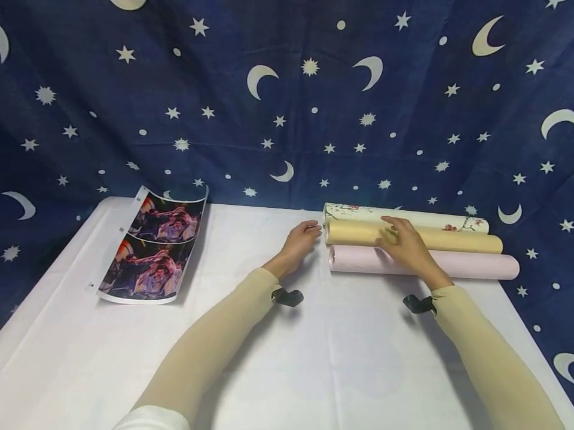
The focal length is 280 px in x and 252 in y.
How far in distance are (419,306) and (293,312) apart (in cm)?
23.9

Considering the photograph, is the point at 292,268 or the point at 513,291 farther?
the point at 513,291

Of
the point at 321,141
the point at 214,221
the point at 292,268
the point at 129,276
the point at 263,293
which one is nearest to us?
the point at 263,293

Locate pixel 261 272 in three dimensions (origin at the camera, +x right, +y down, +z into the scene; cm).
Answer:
(-4.4, 11.0, 48.4)

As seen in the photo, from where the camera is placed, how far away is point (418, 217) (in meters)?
0.745

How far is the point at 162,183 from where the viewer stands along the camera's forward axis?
71.5 cm

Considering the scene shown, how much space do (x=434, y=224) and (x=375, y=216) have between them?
0.176 m

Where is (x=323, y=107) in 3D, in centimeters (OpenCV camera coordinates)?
(7.9, -25.5, 59.5)

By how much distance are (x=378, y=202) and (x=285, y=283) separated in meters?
0.372

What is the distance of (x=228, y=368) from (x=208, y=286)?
0.173m

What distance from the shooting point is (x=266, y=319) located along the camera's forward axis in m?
0.547

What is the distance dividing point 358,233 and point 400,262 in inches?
5.35

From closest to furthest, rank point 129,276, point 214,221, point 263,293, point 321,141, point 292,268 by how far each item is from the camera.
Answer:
point 263,293, point 292,268, point 129,276, point 321,141, point 214,221

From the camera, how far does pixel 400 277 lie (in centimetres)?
62.3

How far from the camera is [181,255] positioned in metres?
0.611

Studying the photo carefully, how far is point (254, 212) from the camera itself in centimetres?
76.8

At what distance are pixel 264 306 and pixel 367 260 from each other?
258 mm

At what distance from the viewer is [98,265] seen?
0.554 m

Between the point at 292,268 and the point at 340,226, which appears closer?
the point at 292,268

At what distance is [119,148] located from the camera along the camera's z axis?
2.093 feet

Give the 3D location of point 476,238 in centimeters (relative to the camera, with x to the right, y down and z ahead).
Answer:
(47.4, 6.6, 68.5)

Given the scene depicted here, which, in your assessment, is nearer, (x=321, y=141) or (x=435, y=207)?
(x=321, y=141)

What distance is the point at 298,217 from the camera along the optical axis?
77.4 centimetres
